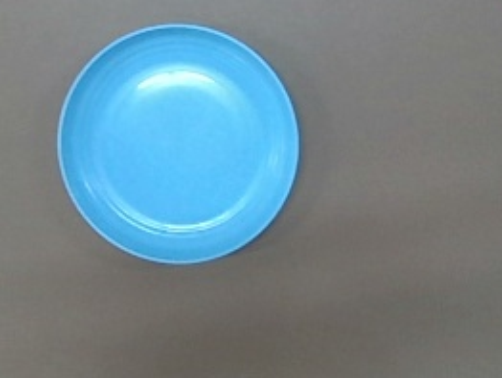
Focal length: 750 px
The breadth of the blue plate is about 0.197 metres.
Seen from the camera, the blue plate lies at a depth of 0.623 metres.
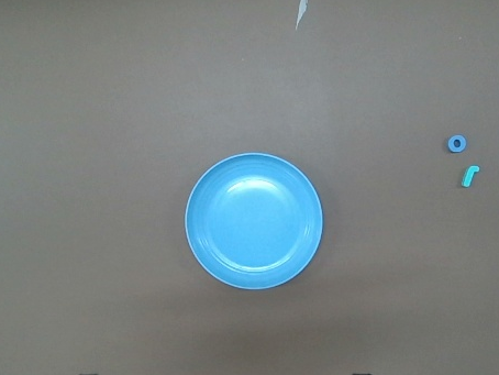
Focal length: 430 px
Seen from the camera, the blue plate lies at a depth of 0.629 metres.
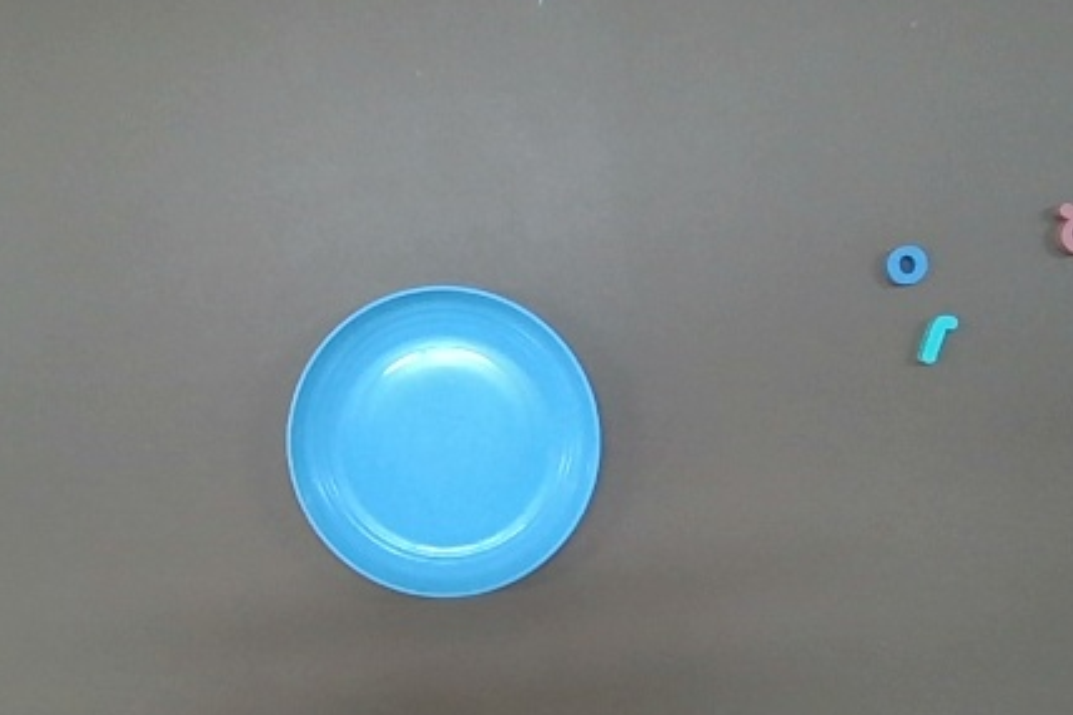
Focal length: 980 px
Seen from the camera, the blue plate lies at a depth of 0.629 metres.
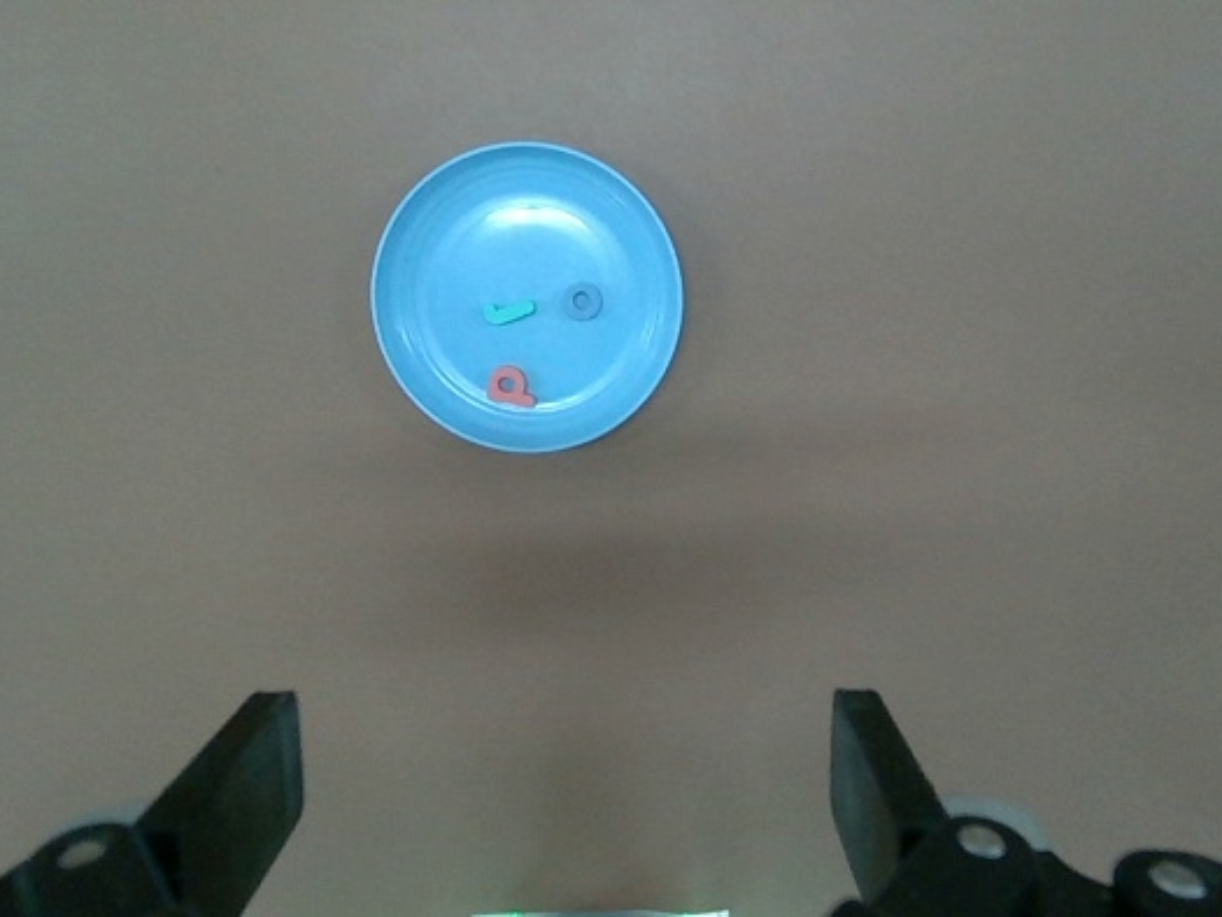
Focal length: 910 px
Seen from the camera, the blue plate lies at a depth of 0.585 metres.
